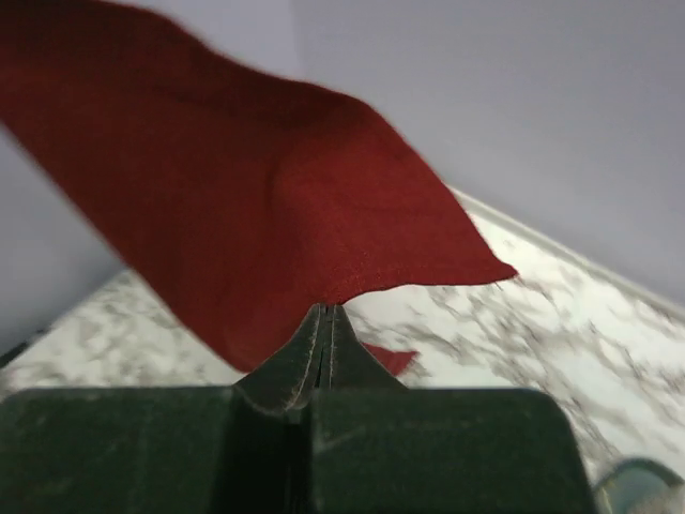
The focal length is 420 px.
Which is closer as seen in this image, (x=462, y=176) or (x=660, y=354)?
(x=660, y=354)

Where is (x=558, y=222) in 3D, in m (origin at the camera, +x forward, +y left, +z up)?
(0.659, -0.336, 0.059)

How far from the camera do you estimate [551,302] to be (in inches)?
24.33

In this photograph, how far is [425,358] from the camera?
58.7 centimetres

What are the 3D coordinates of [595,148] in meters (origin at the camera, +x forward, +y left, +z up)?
(0.537, -0.323, 0.143)

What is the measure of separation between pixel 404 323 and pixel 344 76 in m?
0.48

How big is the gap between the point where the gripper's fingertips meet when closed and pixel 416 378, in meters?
0.46

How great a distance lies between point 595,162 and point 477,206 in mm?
220

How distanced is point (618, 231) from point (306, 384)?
0.65 meters

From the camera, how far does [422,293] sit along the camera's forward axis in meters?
0.65

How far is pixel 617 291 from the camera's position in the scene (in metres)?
0.62

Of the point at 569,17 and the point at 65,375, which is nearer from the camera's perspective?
the point at 569,17

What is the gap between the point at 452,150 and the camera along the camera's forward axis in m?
0.72

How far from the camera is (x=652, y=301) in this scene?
23.69 inches

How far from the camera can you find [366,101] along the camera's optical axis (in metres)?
0.79

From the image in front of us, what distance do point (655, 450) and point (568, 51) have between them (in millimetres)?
479

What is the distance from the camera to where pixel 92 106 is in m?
0.26

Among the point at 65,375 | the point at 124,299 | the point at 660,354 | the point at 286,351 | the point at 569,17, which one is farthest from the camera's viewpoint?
the point at 124,299

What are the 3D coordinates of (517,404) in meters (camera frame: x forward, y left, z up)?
(0.033, -0.014, -0.011)

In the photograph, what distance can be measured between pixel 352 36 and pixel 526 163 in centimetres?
35.7

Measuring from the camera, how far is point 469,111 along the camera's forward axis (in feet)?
2.10

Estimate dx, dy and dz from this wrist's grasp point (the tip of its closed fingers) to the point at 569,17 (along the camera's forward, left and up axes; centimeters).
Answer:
(31.1, -25.5, 28.7)

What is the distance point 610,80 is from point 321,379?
0.54 metres

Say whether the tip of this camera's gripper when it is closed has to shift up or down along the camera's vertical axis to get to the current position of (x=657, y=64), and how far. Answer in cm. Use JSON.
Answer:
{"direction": "up", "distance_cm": 22.2}

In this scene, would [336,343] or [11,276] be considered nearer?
[336,343]

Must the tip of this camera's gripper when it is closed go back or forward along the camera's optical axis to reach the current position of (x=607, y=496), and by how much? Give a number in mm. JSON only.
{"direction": "forward", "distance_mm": 313}

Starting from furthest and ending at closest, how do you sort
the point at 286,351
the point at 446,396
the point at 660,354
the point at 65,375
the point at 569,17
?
the point at 65,375 → the point at 660,354 → the point at 569,17 → the point at 286,351 → the point at 446,396
